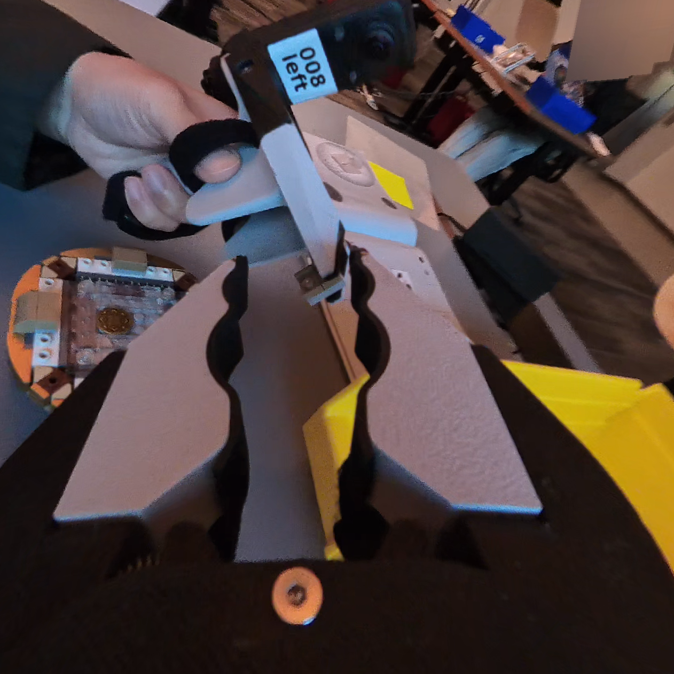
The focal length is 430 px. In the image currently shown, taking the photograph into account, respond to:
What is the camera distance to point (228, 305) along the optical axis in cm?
10.5

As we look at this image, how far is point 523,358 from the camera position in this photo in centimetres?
49.9

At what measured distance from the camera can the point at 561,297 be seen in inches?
110.12

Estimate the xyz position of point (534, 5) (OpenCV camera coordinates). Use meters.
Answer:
(0.976, -1.660, 2.070)

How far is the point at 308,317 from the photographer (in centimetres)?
34.6

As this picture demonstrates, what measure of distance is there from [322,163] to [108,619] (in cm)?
52.7

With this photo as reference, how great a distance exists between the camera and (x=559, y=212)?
4.12m

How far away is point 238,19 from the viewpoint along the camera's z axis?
2737 millimetres

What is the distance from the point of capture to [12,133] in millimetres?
213

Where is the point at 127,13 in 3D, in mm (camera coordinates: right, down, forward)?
(-263, -406, 483)

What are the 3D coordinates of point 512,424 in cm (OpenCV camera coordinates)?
(3.1, 1.5, 8.1)

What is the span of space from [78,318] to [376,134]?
24.36 inches

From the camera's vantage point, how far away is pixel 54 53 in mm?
210

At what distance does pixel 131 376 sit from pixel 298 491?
190 millimetres

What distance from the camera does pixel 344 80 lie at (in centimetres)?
24.2

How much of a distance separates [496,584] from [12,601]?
59 millimetres
